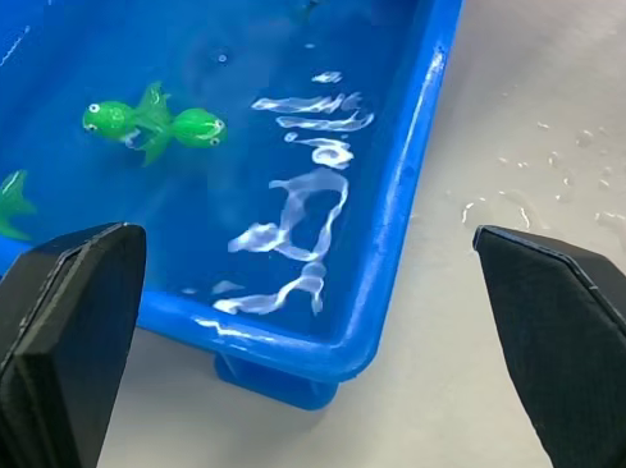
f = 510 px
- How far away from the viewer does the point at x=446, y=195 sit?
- ~232mm.
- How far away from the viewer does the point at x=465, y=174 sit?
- ~241mm.
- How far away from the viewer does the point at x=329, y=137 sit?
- ~222mm.
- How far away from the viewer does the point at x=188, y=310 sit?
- ~129mm.
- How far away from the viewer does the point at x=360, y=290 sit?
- ~135mm.
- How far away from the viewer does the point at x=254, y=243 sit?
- ~195mm.
